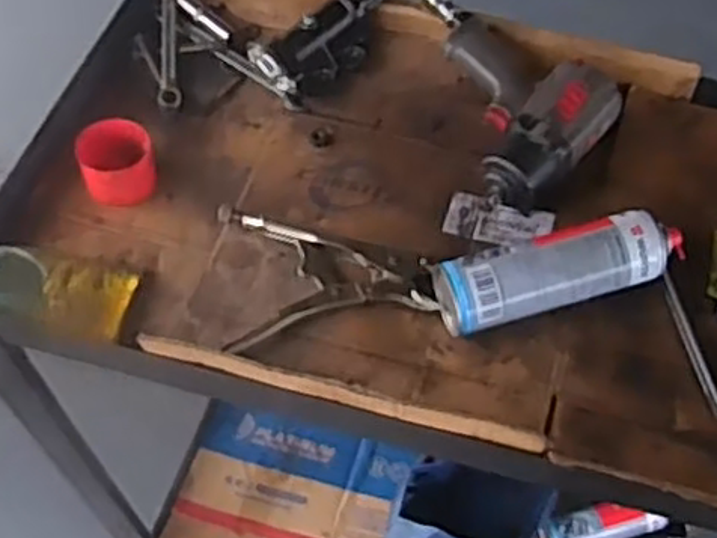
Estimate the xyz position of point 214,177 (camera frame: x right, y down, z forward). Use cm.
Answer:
(-13.8, -8.8, 93.6)

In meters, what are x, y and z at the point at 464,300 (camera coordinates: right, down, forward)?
(0.088, 0.026, 0.771)

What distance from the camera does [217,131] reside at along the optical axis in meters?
0.96

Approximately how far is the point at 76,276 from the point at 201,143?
189mm

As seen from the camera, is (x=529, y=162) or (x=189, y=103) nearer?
(x=529, y=162)

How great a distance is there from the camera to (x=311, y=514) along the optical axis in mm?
1508

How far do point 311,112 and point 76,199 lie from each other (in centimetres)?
24.3

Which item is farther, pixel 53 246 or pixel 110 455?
pixel 110 455

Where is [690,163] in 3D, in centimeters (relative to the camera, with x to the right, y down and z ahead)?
(32.8, -10.5, 90.6)

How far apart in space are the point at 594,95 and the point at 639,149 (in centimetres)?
8.2

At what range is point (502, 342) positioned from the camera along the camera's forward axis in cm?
80.0

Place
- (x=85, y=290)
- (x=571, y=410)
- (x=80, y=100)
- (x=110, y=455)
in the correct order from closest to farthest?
1. (x=571, y=410)
2. (x=85, y=290)
3. (x=80, y=100)
4. (x=110, y=455)

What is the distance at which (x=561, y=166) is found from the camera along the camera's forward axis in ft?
2.82

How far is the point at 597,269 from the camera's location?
0.79 metres

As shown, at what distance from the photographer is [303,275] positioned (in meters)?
0.84

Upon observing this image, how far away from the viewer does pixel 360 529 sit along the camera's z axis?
149.7cm

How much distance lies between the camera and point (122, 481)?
4.786ft

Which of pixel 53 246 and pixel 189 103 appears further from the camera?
pixel 189 103

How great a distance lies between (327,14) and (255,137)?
14.3 centimetres

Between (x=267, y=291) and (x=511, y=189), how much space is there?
0.24m

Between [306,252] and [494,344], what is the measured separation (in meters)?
0.19

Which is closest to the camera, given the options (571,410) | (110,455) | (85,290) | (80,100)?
(571,410)

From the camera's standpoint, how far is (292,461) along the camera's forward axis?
5.194 ft
